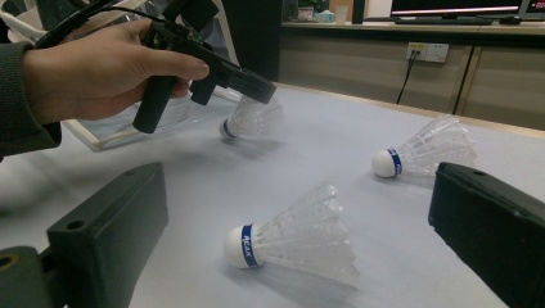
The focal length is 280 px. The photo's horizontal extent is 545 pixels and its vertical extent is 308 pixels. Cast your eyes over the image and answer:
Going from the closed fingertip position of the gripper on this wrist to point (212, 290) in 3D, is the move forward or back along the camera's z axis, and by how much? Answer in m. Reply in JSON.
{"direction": "forward", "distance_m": 0.052}

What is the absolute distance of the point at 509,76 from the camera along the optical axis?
1152 millimetres

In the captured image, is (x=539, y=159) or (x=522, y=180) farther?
(x=539, y=159)

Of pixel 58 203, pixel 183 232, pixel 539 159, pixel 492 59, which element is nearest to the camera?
pixel 183 232

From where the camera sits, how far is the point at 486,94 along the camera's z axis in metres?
1.222

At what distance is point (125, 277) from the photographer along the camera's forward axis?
64 millimetres

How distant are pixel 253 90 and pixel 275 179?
0.095m

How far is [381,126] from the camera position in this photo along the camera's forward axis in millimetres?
385

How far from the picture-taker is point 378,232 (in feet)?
0.668

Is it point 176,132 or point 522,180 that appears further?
point 176,132

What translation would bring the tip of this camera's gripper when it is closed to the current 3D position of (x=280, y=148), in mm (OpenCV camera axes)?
(2, -15, 220)

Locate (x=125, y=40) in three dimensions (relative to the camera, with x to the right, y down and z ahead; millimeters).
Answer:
(-126, -98, 239)

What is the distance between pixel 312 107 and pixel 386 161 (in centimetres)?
23.0

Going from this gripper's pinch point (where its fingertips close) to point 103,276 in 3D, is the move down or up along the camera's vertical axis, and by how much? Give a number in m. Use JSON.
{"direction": "down", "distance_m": 0.017}

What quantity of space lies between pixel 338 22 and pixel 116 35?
166.9cm

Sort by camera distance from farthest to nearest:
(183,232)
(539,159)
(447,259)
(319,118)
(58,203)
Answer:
(319,118) > (539,159) > (58,203) > (183,232) > (447,259)

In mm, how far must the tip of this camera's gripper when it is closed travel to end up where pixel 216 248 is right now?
110

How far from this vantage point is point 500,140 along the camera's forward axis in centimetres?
33.7

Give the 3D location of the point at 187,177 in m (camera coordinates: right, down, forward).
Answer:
(-0.084, 0.023, 0.277)

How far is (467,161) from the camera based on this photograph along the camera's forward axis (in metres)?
0.236

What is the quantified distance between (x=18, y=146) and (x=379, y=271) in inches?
11.36

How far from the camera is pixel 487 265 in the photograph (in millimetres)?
72

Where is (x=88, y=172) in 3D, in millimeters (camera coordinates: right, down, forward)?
(-191, 19, 289)

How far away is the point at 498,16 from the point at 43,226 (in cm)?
178.6

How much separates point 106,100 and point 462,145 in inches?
12.36

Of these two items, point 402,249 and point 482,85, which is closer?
point 402,249

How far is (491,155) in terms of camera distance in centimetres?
30.3
